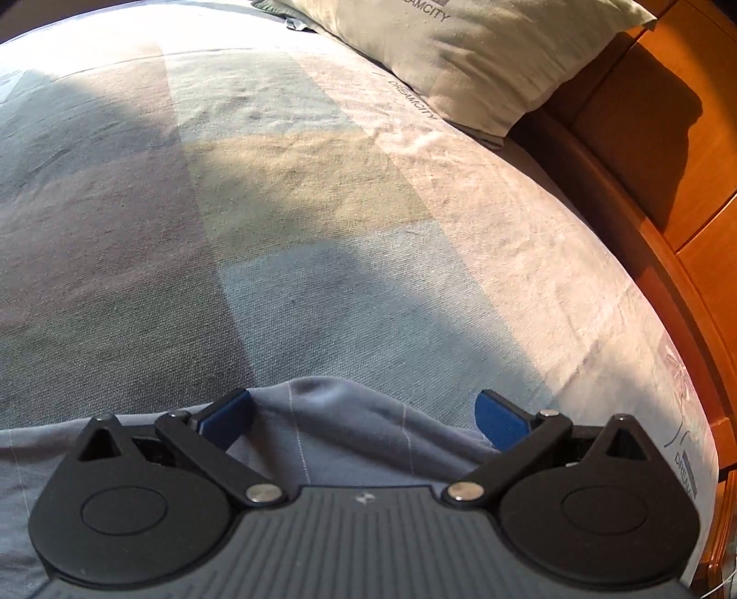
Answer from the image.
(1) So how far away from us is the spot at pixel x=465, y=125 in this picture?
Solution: approximately 39.4 cm
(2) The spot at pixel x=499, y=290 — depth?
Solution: approximately 24.8 cm
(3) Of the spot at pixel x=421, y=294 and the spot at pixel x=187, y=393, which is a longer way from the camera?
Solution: the spot at pixel x=421, y=294
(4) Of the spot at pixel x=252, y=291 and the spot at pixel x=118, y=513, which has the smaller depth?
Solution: the spot at pixel x=118, y=513
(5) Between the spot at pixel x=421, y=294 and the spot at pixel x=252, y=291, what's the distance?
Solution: approximately 10.4 cm
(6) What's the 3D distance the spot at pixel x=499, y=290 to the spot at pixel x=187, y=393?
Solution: approximately 22.0 cm
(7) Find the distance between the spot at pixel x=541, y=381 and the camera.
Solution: approximately 21.6 cm
